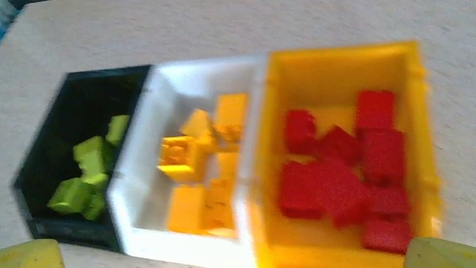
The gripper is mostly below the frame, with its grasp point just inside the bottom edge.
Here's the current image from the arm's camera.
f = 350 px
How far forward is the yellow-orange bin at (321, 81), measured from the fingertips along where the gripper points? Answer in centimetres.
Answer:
Roughly 23.3 cm.
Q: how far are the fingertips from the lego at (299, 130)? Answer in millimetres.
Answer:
About 227 mm.
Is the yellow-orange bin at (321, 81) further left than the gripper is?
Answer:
no
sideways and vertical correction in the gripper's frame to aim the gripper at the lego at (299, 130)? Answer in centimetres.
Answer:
Right: 6.2 cm; down: 6.5 cm.
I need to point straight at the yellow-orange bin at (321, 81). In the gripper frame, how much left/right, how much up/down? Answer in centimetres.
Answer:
Right: 8.2 cm; down: 2.8 cm.
